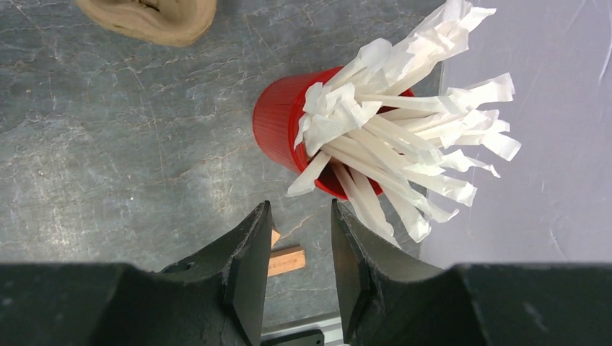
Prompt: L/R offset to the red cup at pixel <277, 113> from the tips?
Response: left by 2.2 centimetres

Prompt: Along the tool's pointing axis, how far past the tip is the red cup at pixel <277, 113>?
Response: about 12.7 centimetres

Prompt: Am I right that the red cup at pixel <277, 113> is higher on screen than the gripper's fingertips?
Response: yes

